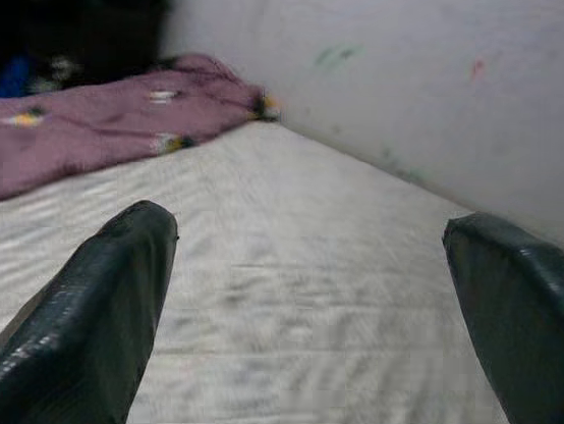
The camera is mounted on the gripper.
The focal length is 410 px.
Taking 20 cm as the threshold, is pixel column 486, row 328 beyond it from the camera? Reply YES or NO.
NO

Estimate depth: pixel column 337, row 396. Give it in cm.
About 55.0 cm from the camera.

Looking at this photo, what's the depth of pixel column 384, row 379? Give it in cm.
Roughly 59.8 cm from the viewpoint.

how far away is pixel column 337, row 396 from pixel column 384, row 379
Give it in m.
approx 0.088 m

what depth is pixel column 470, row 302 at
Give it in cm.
The depth is 9.3 cm.

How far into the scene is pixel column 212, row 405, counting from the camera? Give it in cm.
Looks like 49.1 cm.

